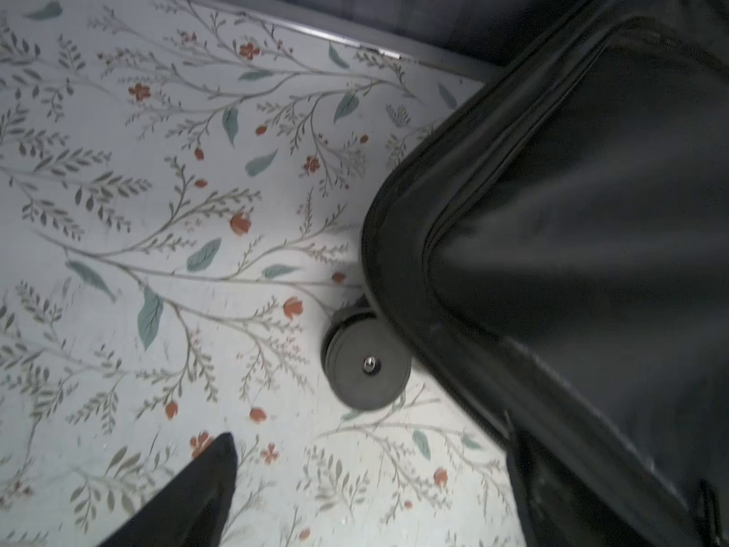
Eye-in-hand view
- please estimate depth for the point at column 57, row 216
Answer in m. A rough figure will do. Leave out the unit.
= 0.22
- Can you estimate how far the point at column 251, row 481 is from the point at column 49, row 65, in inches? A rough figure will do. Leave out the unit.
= 13
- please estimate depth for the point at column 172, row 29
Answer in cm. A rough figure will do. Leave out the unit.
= 26
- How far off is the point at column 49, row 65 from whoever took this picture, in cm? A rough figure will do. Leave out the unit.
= 24
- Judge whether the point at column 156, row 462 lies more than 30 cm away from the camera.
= no
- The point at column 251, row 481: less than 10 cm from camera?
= no
